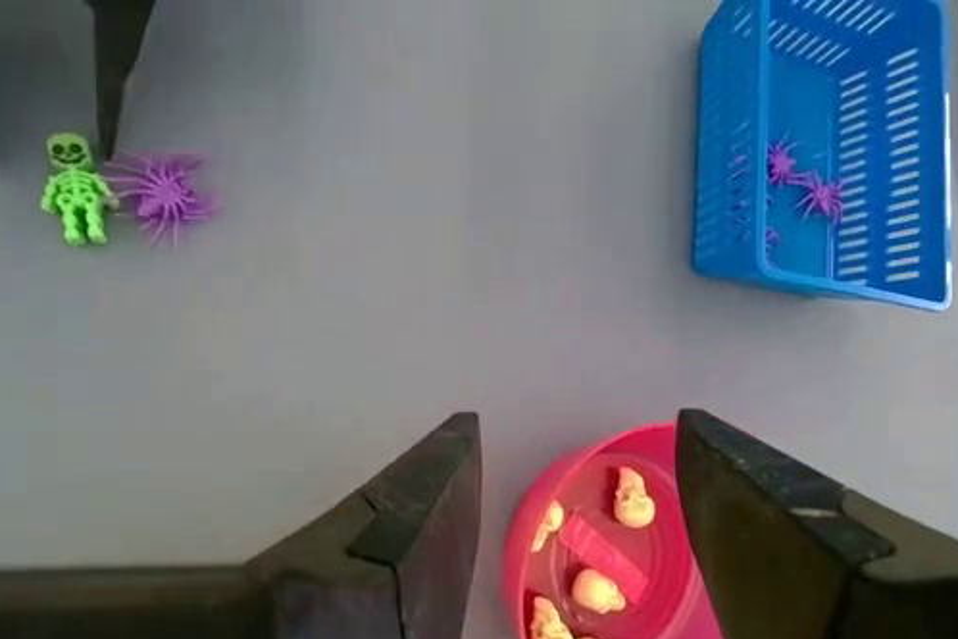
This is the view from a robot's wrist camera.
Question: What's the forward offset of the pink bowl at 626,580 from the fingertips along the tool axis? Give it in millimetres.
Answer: I'd say 118 millimetres.

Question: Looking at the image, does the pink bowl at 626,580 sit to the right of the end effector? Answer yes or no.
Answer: Yes.

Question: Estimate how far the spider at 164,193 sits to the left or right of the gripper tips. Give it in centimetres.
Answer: Probably 13.1 centimetres left.

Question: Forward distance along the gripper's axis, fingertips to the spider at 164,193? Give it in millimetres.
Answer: The spider at 164,193: 119 millimetres.

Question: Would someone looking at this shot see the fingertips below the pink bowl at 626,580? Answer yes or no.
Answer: No.

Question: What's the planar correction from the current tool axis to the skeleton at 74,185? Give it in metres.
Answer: Go 0.153 metres left and 0.034 metres up.

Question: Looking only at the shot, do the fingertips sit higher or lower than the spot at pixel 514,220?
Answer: The fingertips are lower in the shot.

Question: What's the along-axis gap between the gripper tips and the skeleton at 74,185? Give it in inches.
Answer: It's 4.2 inches.

